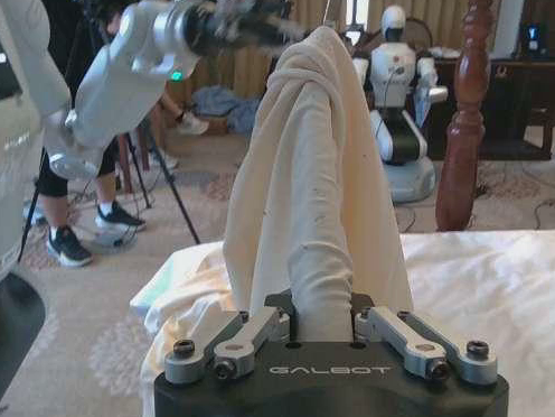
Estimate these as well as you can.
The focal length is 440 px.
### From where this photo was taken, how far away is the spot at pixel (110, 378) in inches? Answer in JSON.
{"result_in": 56.4}

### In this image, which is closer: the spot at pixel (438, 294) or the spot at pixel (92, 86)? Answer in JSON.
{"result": "spot at pixel (92, 86)"}

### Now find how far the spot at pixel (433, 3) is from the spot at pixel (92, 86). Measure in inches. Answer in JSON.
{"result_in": 204.1}

